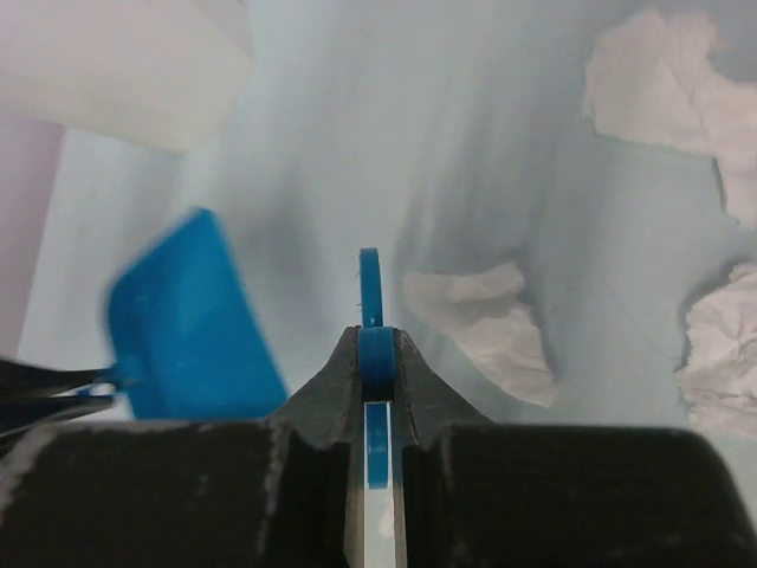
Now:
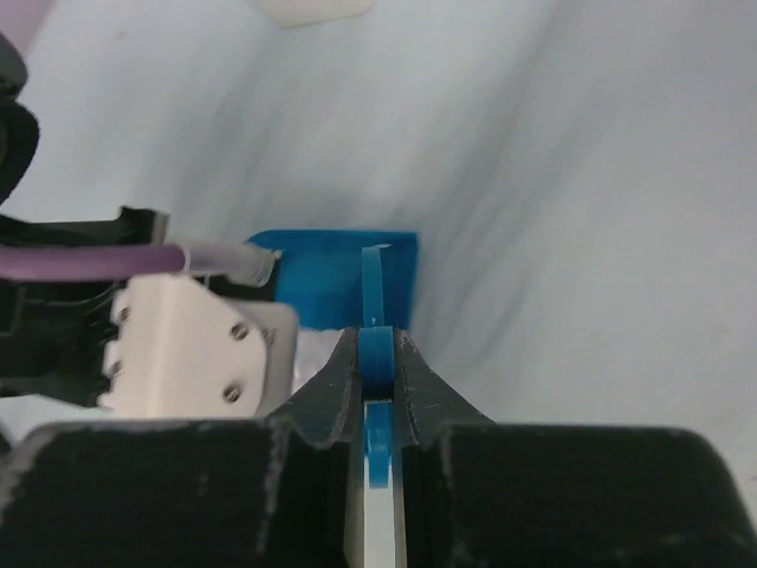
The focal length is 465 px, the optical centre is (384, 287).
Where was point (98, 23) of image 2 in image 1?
[81, 193]
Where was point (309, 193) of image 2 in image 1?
hidden
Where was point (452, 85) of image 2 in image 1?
[285, 154]
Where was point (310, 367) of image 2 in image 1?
hidden
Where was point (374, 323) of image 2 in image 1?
on the gripper
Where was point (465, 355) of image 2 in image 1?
[333, 337]
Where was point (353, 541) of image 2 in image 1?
on the gripper
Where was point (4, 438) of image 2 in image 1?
hidden
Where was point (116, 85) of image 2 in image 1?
[98, 231]
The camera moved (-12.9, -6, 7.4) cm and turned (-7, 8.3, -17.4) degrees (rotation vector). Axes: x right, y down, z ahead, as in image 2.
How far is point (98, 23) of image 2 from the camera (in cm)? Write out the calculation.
Same point in image 1: (81, 193)
Lens distortion: small
Without the rotation = (81, 193) rotated by (7, -8.3, 17.4) degrees = (17, 5)
Shift in x = 17 - 98 = -81 px
Pixels from centre = 17 - 384 = -367 px
Depth = (focal length * move right - pixels from centre * move ahead) / shift = (465 * (-12.9) - (-367) * 7.4) / (-81) = (-5998.5 - (-2715.8)) / (-81) = -3282.7 / (-81) = 40.5 cm
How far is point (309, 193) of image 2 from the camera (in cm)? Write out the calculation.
Same point in image 1: hidden, so can't triangulate
Depth ≈ 29.7 cm
